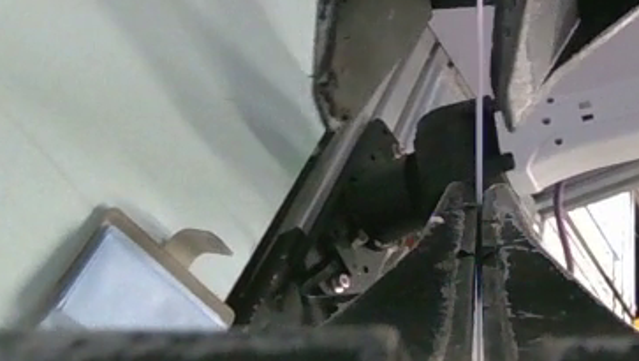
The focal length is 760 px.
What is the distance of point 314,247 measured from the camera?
0.58m

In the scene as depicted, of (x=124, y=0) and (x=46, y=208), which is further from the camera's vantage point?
(x=124, y=0)

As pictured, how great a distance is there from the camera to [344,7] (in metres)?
0.20

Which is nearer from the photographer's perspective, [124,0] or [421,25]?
[421,25]

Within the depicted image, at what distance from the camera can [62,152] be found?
1.504 feet

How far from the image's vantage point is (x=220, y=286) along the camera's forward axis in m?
0.51

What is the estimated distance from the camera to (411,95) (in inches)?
30.87

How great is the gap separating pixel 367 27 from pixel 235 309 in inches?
13.49

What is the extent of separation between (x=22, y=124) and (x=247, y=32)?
0.21 m

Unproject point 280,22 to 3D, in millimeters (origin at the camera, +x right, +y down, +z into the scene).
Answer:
(-31, -134, 653)

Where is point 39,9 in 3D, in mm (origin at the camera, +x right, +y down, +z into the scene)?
(-159, -101, 476)

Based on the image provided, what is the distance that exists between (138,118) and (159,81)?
0.118ft

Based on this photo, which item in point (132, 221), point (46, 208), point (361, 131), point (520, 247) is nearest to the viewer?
point (520, 247)

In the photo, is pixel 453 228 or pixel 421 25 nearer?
pixel 453 228

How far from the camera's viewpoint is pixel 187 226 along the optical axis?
50.7cm

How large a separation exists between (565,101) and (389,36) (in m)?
0.34

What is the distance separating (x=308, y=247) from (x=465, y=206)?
454mm

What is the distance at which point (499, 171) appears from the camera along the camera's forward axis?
0.53m

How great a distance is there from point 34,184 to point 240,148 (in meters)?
0.16

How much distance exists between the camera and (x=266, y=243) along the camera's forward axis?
0.56m

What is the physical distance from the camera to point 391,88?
29.81 inches

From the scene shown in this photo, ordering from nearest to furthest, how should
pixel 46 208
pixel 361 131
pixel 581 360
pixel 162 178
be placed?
1. pixel 581 360
2. pixel 46 208
3. pixel 162 178
4. pixel 361 131

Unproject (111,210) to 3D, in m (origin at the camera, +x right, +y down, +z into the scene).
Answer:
(-0.113, 0.015, 0.466)
